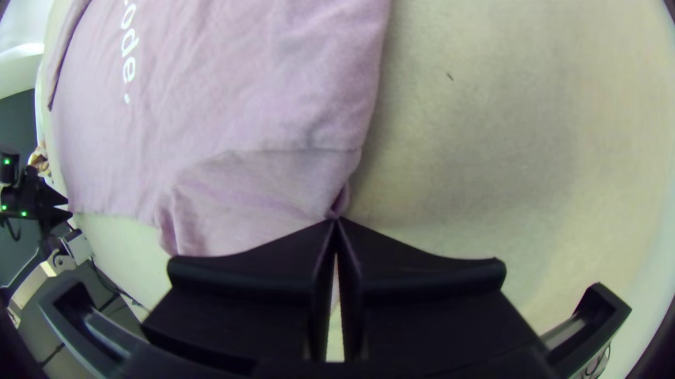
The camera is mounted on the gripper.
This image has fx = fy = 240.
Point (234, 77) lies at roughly 10 centimetres from the camera.
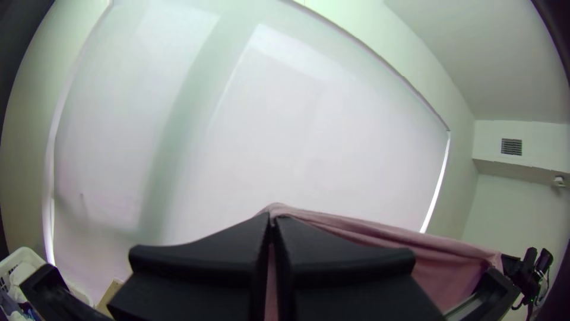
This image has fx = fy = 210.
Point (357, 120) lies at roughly 74 centimetres from the camera.
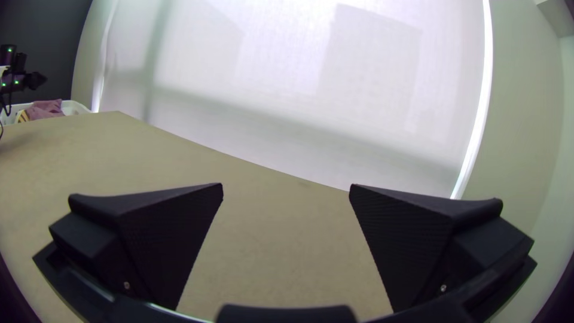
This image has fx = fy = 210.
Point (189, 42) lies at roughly 68 centimetres from the camera.
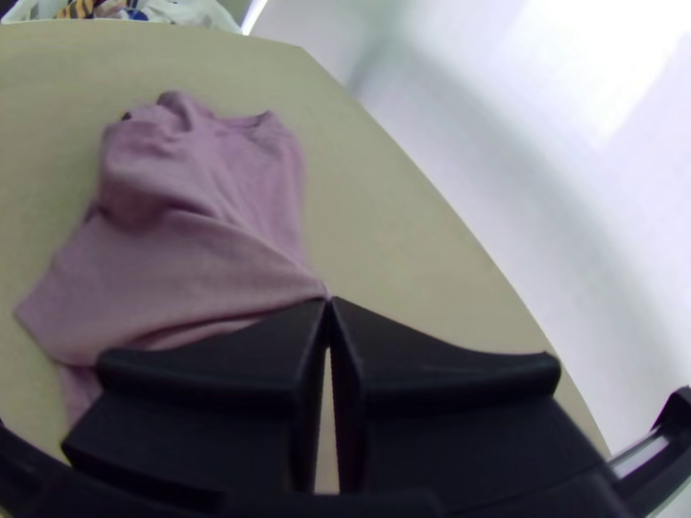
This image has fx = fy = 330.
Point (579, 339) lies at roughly 41 centimetres from the camera.
